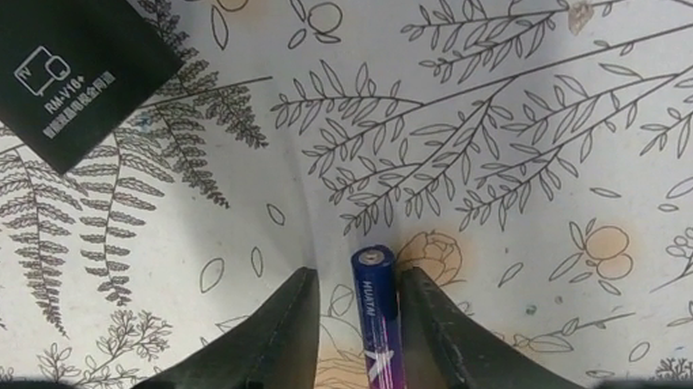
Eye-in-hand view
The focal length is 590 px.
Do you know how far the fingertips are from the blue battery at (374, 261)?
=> Approximately 0.8 cm
